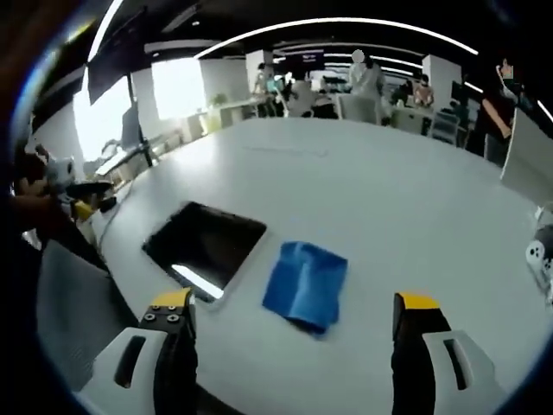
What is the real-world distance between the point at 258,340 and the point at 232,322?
0.128 ft

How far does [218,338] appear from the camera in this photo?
6.41 inches

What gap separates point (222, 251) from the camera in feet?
0.859

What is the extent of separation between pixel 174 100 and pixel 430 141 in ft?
17.796

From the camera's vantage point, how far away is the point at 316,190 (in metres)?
0.373

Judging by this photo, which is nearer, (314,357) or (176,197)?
(314,357)

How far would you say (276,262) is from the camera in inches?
9.51

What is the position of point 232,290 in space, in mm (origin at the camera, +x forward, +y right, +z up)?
(213, -68, -101)

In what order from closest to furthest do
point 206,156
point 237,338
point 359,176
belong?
point 237,338, point 359,176, point 206,156

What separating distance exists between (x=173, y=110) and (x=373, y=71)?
4.726 metres

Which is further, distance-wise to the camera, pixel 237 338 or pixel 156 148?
pixel 156 148

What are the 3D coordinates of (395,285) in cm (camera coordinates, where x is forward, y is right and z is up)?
(19.1, 14.3, -9.6)

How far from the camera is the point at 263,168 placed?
48.4 centimetres

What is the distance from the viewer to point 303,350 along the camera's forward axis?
0.491 ft

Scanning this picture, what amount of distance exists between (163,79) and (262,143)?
16.724 feet

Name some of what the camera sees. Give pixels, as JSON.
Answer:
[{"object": "mirror", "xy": [205, 245]}]

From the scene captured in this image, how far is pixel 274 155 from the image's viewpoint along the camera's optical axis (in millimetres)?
554

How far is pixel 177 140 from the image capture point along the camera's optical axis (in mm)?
4135
